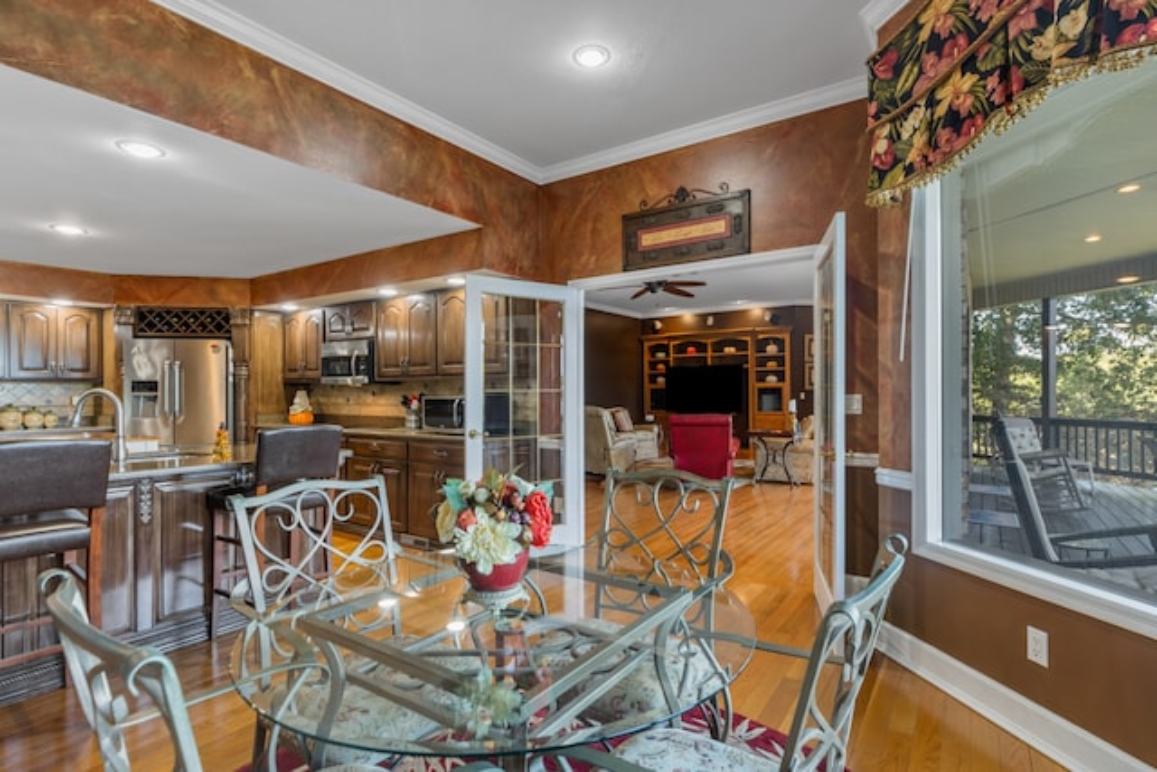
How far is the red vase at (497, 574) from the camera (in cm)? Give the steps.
Edge pixels: (460, 566), (529, 554)
Actual size ≈ 19.1 cm
Size in pixels = √((529 - 460)² + (566 - 554)²) = 70 px
Focal length ≈ 590 px
Depth = focal length × actual size / size in pixels = 590 × 19.1 / 70 = 161.0 cm
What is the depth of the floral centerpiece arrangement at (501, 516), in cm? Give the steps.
Edge pixels: (435, 522), (553, 522)
Actual size ≈ 31.9 cm
Size in pixels = 553 - 435 = 118 px
Depth = focal length × actual size / size in pixels = 590 × 31.9 / 118 = 159.5 cm
